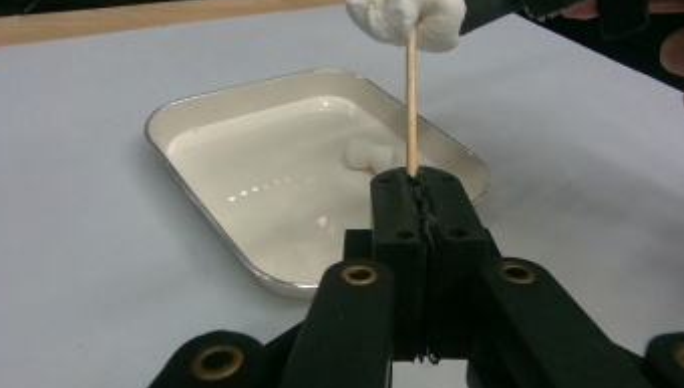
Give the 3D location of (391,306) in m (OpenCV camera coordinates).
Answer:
(0.008, 0.017, 0.065)

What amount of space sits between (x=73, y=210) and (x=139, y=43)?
17.5 centimetres

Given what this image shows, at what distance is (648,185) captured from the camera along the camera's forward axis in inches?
11.55

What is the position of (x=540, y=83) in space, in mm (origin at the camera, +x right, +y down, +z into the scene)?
(184, -103, 391)

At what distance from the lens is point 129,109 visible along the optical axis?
27.1 cm

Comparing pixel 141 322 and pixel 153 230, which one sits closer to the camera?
pixel 141 322

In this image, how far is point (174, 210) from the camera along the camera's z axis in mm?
216

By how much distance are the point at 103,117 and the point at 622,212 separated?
323 mm

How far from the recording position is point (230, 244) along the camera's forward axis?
0.18 m

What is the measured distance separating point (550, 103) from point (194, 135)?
28.9cm

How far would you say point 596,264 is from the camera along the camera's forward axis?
0.752 feet

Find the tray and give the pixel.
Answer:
(244,252)

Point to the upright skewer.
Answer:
(411, 101)

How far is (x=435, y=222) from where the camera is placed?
0.275ft

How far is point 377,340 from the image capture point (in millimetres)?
59

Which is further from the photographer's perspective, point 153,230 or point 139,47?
point 139,47

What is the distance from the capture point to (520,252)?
0.746 feet

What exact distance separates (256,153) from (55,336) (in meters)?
0.13

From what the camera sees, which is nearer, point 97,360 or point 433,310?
point 433,310
